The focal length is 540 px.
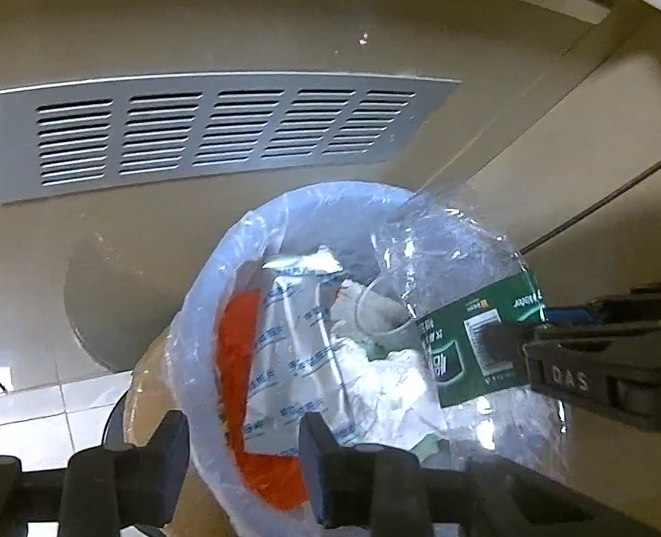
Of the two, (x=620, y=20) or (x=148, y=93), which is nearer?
(x=148, y=93)

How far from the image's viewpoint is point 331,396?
281mm

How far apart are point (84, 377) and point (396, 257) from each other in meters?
0.48

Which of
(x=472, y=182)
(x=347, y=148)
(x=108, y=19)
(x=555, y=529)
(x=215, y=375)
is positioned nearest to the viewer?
(x=555, y=529)

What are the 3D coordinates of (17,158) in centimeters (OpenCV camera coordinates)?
(-13.1, -4.9, 20.0)

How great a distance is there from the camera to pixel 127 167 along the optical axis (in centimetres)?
24.0

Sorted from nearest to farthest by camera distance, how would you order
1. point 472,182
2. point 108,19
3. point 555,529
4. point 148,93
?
1. point 555,529
2. point 108,19
3. point 148,93
4. point 472,182

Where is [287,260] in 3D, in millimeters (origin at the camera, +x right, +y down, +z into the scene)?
(-25, -5, 325)

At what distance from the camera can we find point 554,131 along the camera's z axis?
1.095 feet

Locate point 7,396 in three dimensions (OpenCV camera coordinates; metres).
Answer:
(-0.450, 0.181, 0.652)

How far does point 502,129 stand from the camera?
34.0 cm

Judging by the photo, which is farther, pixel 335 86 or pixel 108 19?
pixel 335 86

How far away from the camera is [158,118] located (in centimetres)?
21.3

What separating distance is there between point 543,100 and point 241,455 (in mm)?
276

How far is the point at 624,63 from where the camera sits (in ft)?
0.90

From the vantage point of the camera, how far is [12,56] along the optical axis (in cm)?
14.9

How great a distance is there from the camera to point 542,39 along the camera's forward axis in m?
0.25

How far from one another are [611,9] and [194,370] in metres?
0.29

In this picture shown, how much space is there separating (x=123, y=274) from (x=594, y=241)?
1.044 feet

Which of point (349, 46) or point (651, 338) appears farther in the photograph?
point (349, 46)

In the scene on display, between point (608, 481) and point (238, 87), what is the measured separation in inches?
12.96

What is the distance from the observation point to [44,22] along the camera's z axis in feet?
0.47

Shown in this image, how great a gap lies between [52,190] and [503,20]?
8.90 inches
